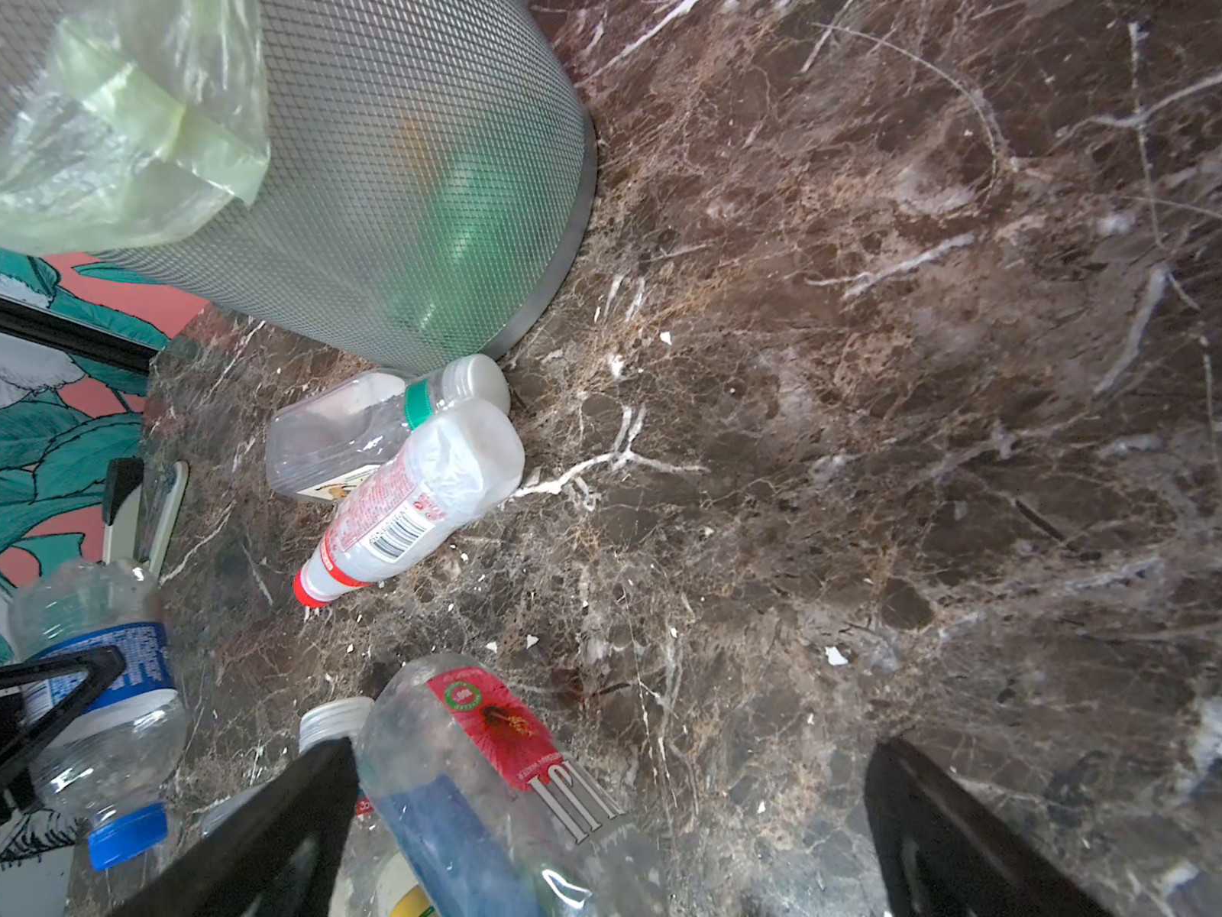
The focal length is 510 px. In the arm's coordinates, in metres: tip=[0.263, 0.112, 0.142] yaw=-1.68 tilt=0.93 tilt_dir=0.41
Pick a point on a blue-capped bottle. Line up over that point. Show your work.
Blue-capped bottle: pixel (101, 772)
Where the gripper would land: (788, 704)
Offset right in the image ≈ -0.339 m
Offset up in the image ≈ -0.037 m
Image right, in the arm's axes = (cos(yaw), sin(yaw)) = (cos(-1.68), sin(-1.68)) = (-0.109, -0.994)
Image up, in the arm's axes = (-sin(yaw), cos(yaw)) = (0.994, -0.109)
Move = offset right × image right + offset up × image up = -0.339 × (-0.109, -0.994) + (-0.037) × (0.994, -0.109) = (0.000, 0.341) m
New position = tip + move = (0.263, 0.112) + (0.000, 0.341) = (0.263, 0.453) m
Distance to move = √(0.000² + 0.341²) = 0.341 m
Lined up before the move (within 0.02 m)? 0.341 ≥ 0.02, so no
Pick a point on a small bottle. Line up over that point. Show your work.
Small bottle: pixel (335, 434)
Where the gripper would land: (788, 704)
Offset right in the image ≈ -0.236 m
Offset up in the image ≈ 0.137 m
Image right, in the arm's axes = (cos(yaw), sin(yaw)) = (cos(-1.68), sin(-1.68)) = (-0.109, -0.994)
Image up, in the arm's axes = (-sin(yaw), cos(yaw)) = (0.994, -0.109)
Move = offset right × image right + offset up × image up = -0.236 × (-0.109, -0.994) + 0.137 × (0.994, -0.109) = (0.162, 0.220) m
New position = tip + move = (0.263, 0.112) + (0.162, 0.220) = (0.425, 0.332) m
Distance to move = √(0.162² + 0.220²) = 0.273 m
Lined up before the move (within 0.02 m)? 0.273 ≥ 0.02, so no
